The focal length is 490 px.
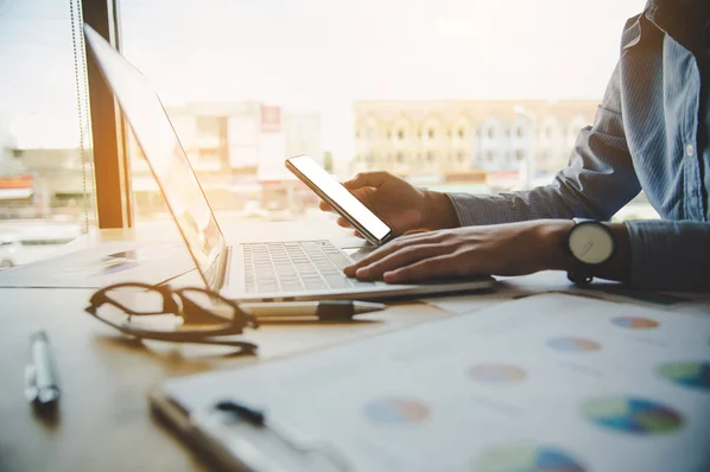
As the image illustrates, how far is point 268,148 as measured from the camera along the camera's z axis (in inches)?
109

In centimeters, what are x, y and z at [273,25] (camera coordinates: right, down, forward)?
(-41, -105, 243)

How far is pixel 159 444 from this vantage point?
258mm

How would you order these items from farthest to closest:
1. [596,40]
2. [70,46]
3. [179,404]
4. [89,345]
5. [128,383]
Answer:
[596,40], [70,46], [89,345], [128,383], [179,404]

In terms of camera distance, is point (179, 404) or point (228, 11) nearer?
point (179, 404)

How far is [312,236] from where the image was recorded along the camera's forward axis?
1.08m

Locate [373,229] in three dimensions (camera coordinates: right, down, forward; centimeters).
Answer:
(3, -1, 87)

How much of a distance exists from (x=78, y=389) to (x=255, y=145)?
2718 mm

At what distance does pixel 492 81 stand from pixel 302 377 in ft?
9.20

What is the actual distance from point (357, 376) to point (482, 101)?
3789 millimetres

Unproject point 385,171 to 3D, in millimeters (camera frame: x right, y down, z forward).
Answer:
(67, -142, 1067)

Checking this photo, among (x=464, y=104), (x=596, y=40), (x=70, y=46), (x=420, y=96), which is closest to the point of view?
(x=70, y=46)

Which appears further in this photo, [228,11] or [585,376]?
[228,11]

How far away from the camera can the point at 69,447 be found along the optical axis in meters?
0.26

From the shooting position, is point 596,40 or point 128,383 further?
point 596,40

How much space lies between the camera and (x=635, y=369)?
0.32 m

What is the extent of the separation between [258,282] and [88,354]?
0.21 meters

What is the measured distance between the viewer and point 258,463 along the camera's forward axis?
0.21 m

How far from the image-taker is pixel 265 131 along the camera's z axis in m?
2.74

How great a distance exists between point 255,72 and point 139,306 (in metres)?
2.01

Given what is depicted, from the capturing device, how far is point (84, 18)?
1.49 meters

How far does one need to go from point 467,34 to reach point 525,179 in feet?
3.75

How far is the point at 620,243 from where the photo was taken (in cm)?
60
